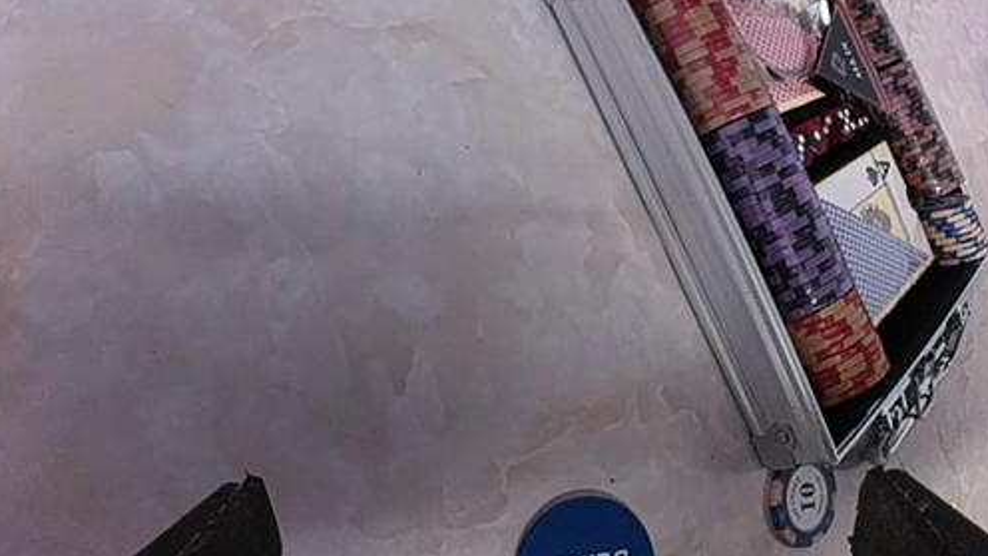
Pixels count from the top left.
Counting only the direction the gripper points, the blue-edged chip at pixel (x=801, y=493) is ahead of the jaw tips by 9.9cm.
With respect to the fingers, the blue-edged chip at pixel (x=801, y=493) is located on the right.
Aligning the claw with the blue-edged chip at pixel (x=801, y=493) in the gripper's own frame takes 9.4cm right and 12.6cm down.
